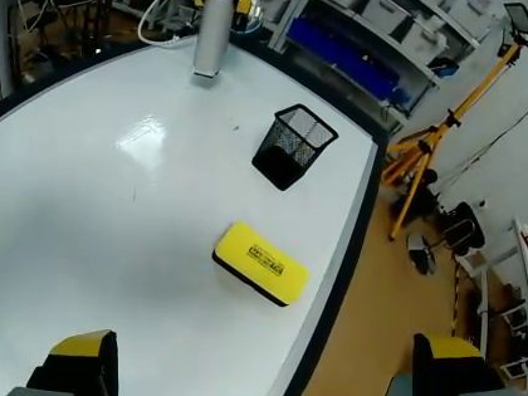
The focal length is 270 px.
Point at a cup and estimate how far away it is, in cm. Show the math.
Position in the image: (293, 145)
Edges: (270, 127), (311, 164)
Apparent span = sqrt((311 - 270)^2 + (164 - 127)^2) = 55 px
Actual span: about 7.7 cm
Depth = focal length * actual span / apparent span = 270 * 7.7 / 55 = 37.8 cm
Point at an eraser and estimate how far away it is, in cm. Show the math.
Position in the image: (259, 263)
Edges: (222, 236), (302, 293)
Apparent span = sqrt((302 - 222)^2 + (293 - 236)^2) = 98 px
Actual span: about 11.2 cm
Depth = focal length * actual span / apparent span = 270 * 11.2 / 98 = 30.9 cm
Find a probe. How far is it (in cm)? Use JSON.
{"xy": [211, 34], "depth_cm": 33.7}
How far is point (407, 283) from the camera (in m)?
1.598
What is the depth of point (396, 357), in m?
1.260
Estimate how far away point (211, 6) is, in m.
0.296
